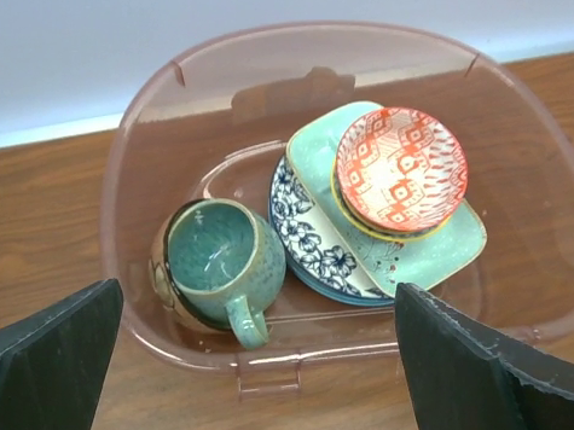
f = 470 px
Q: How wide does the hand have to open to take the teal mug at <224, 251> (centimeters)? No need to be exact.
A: 12 centimeters.
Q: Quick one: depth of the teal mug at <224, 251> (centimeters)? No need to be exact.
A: 45 centimeters.
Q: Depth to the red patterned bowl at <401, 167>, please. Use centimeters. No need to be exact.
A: 46 centimeters.
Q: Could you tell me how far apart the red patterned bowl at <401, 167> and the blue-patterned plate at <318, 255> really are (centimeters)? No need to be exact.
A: 12 centimeters.
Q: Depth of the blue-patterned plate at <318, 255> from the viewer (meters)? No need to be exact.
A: 0.49 meters.
